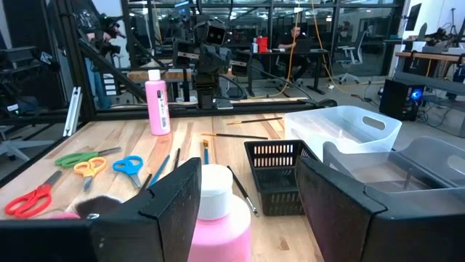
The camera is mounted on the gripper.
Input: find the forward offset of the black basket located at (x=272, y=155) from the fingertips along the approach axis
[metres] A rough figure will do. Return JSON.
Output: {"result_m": 0.31}
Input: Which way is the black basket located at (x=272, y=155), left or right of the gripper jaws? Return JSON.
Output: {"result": "right"}
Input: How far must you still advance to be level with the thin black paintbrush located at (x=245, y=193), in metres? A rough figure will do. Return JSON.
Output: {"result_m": 0.23}
